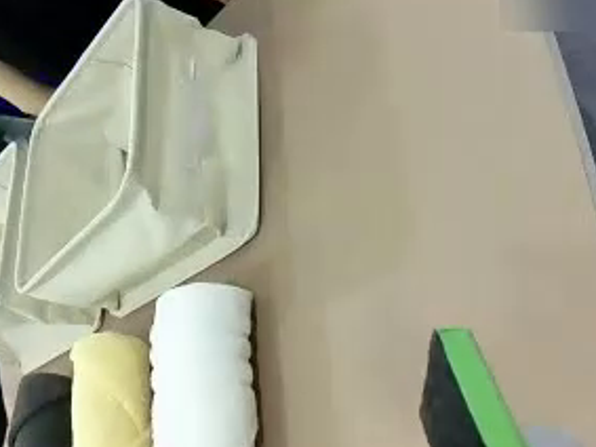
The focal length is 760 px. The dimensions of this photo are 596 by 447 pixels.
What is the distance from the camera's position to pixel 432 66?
532mm

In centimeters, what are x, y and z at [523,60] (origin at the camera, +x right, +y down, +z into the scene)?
(14.4, -10.1, 46.7)

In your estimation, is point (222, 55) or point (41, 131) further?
point (41, 131)

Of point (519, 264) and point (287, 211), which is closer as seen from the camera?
point (519, 264)

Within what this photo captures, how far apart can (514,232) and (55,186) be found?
0.569 m

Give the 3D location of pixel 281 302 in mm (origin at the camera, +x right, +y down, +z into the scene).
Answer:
(-13, 63, 607)

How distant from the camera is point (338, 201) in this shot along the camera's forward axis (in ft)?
1.909

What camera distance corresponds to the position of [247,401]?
0.572 meters

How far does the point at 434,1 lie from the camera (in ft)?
1.792

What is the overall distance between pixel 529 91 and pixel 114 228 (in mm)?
354

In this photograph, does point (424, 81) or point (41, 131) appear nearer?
point (424, 81)

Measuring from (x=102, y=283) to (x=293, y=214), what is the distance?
223 mm

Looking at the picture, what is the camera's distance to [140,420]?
686mm

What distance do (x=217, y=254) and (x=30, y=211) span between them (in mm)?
271

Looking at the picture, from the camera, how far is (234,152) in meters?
0.676

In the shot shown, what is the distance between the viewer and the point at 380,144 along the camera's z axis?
556mm

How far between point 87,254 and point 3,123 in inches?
77.95

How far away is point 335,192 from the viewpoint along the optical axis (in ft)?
1.914

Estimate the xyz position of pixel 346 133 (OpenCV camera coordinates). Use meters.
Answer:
(0.038, -0.069, 0.590)

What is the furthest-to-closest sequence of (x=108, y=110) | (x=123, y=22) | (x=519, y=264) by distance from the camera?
(x=108, y=110), (x=123, y=22), (x=519, y=264)

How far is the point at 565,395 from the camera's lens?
0.390 meters

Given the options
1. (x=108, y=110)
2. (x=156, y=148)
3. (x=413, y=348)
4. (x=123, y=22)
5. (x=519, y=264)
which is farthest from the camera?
(x=108, y=110)

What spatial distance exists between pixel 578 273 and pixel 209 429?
28.5 cm
